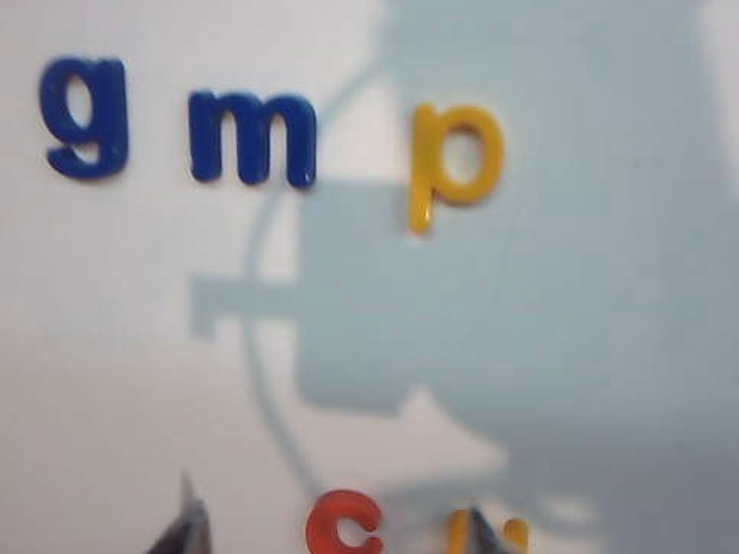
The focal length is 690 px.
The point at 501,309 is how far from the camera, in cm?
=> 18.1 cm
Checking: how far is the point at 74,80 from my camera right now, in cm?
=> 19.1 cm
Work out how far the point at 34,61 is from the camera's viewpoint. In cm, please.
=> 19.3 cm
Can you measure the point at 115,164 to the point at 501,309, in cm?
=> 11.2 cm
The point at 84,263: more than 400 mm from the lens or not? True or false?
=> false
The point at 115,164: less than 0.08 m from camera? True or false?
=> false
